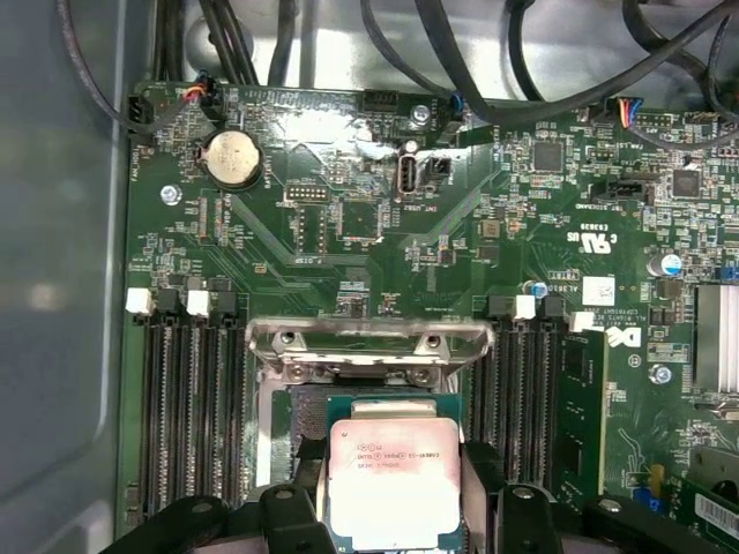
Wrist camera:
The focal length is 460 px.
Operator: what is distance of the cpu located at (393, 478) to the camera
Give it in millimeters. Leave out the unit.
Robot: 149
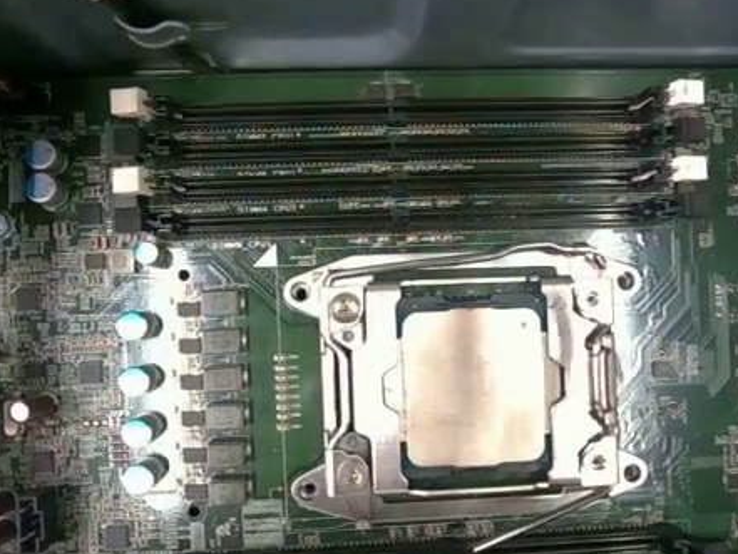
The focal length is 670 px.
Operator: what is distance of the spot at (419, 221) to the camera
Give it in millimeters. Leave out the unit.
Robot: 191
